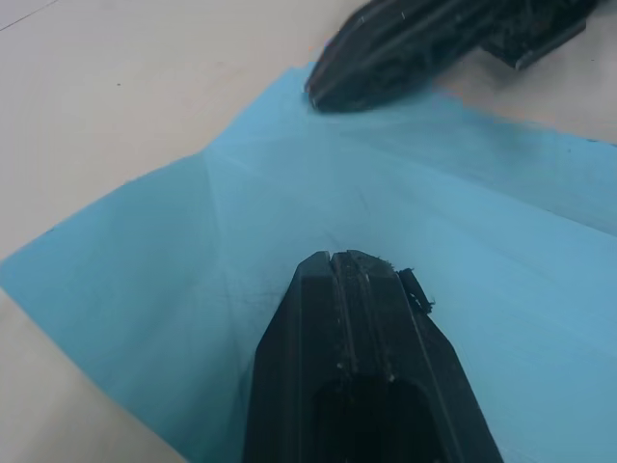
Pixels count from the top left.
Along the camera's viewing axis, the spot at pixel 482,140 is 123 millimeters out.
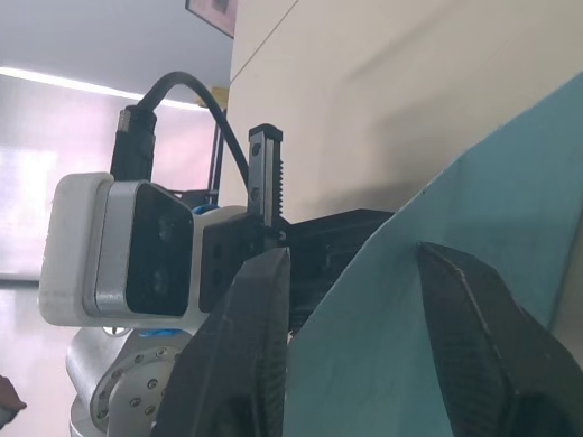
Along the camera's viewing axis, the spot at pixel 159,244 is 140 millimeters out.
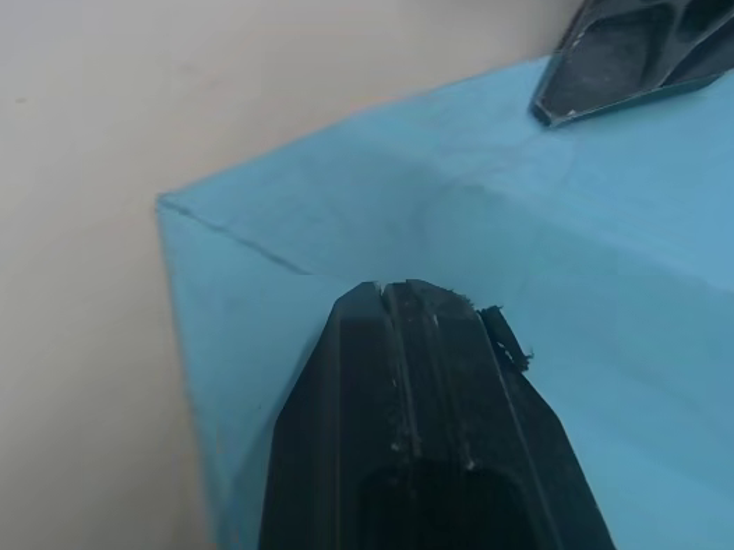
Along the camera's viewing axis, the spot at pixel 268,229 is 100 millimeters out.
